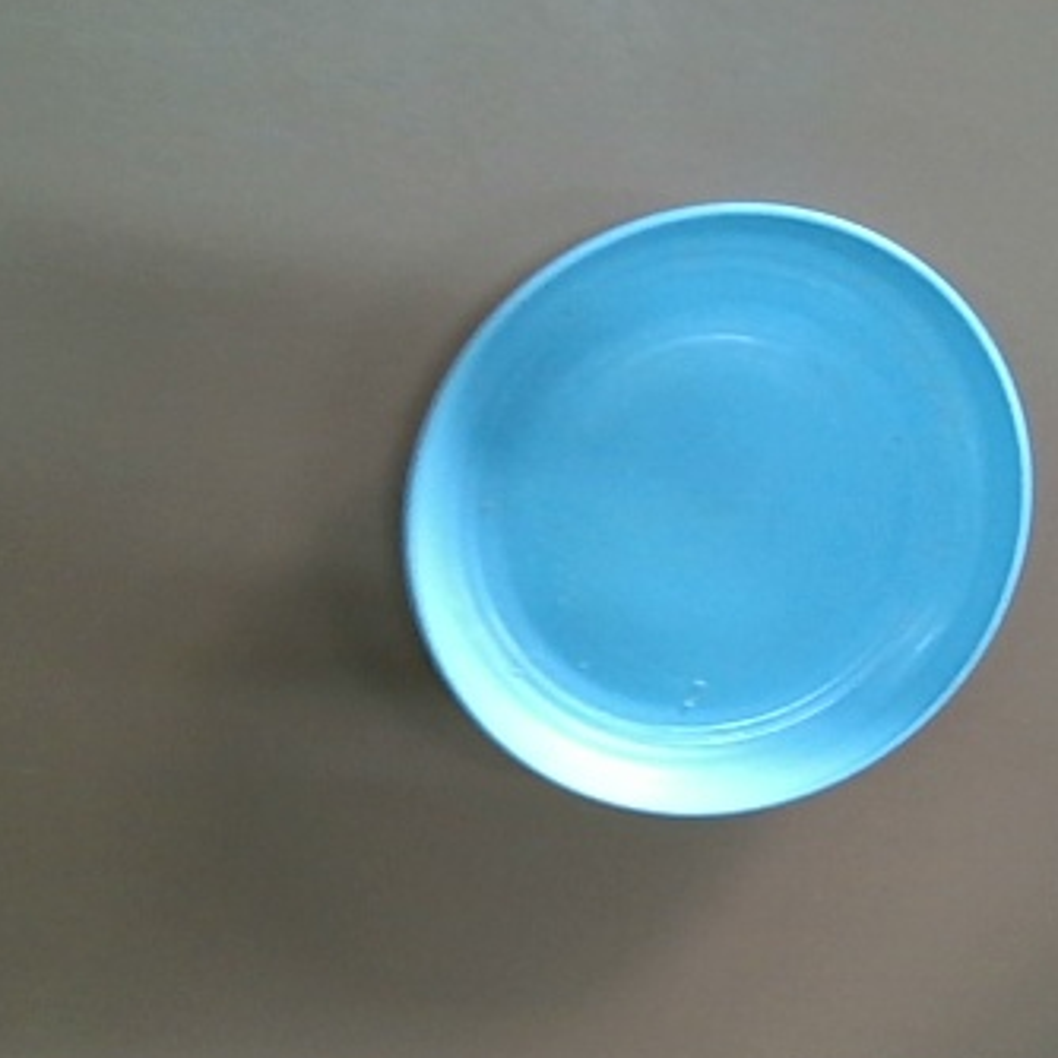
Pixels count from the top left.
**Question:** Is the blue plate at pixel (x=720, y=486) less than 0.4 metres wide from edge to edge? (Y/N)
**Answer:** Y

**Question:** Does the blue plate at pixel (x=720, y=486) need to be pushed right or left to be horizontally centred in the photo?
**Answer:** left

